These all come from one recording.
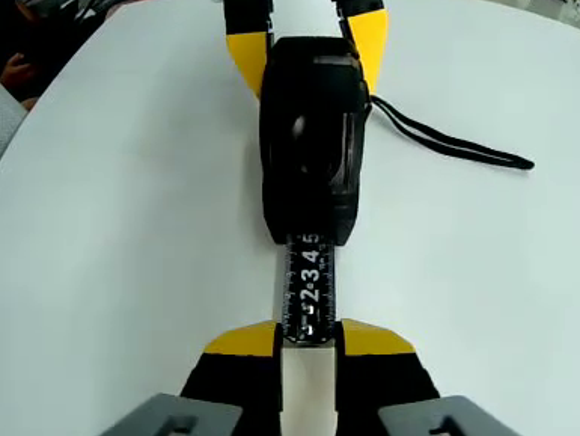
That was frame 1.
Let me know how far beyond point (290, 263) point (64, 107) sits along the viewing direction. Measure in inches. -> 4.3 in
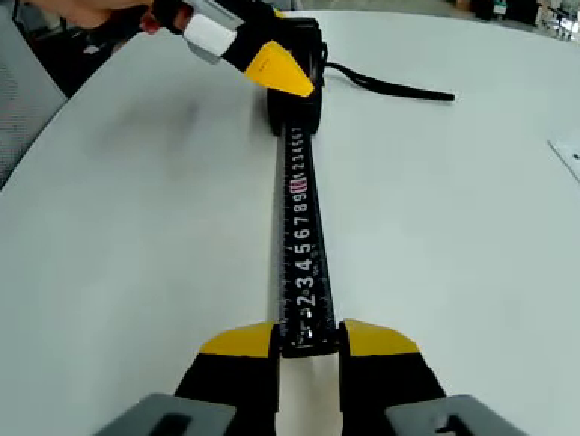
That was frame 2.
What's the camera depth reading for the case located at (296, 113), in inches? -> 9.5 in
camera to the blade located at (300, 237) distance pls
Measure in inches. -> 6.2 in
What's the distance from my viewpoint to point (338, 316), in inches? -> 6.3 in
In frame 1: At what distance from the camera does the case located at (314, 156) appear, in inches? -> 5.0 in
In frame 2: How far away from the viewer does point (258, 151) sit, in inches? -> 9.7 in
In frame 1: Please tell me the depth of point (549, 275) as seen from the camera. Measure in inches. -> 5.9 in
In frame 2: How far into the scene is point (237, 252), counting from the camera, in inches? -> 7.4 in
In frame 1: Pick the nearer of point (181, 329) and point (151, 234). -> point (181, 329)
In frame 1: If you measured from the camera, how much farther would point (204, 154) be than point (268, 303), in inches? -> 2.0 in
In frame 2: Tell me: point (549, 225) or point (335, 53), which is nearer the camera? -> point (549, 225)
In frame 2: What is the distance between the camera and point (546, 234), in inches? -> 6.9 in
